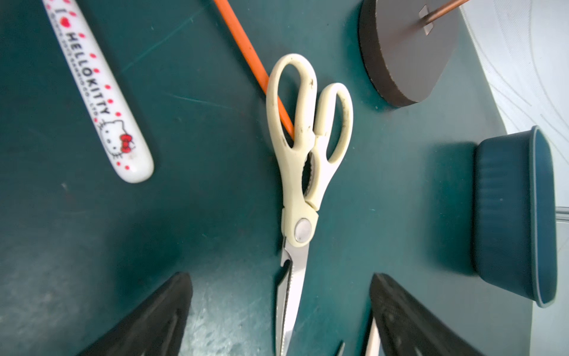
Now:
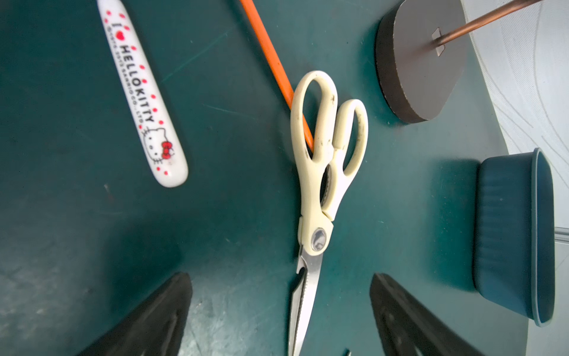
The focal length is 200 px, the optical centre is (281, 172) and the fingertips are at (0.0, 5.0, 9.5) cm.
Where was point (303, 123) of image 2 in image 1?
[280, 109]
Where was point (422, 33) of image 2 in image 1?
[408, 12]
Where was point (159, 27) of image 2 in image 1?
[114, 14]
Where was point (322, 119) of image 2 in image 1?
[301, 105]
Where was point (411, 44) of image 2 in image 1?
[398, 24]
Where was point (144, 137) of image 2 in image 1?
[100, 131]
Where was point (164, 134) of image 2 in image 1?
[123, 126]
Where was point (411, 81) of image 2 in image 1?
[397, 62]
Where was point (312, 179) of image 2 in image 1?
[292, 167]
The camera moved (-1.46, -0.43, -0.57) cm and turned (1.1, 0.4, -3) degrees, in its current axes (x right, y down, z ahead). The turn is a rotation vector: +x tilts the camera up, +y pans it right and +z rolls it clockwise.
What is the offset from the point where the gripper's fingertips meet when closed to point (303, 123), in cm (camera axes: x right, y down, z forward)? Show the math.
In image 1: (280, 109)
Lens distortion: small
Without the rotation = (280, 109) rotated by (-1.1, -0.4, 3) degrees = (282, 113)
Parallax in x = 282 - 303 = -21 px
Pixels from centre = 282 - 281 = 1 px
Depth = (focal length * move right - pixels from centre * move ahead) / parallax = (200 * (-1.46) - 1 * (-0.57)) / (-21) = (-292 - (-0.57)) / (-21) = -291.43 / (-21) = 13.9 cm
Right of the camera ≈ 1.5 cm
Down from the camera ≈ -3.2 cm
From the fingertips = (right, down, depth) - fingertips = (1.5, -3.2, 13.9) - (0.0, 5.0, 9.5) = (1.5, -8.2, 4.4) cm
Between the fingers? no
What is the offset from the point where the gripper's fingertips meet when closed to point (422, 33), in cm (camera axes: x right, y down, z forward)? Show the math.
In image 1: (408, 12)
Lens distortion: small
Without the rotation = (408, 12) rotated by (-1.1, -0.4, 3) degrees = (412, 26)
Parallax in x = 412 - 422 = -10 px
Pixels from centre = 412 - 281 = 131 px
Depth = (focal length * move right - pixels from centre * move ahead) / parallax = (200 * (-1.46) - 131 * (-0.57)) / (-10) = (-292 - (-74.67)) / (-10) = -217.33 / (-10) = 21.7 cm
Right of the camera ≈ 15.4 cm
Down from the camera ≈ -14.2 cm
From the fingertips = (right, down, depth) - fingertips = (15.4, -14.2, 21.7) - (0.0, 5.0, 9.5) = (15.4, -19.2, 12.2) cm
Between the fingers? no
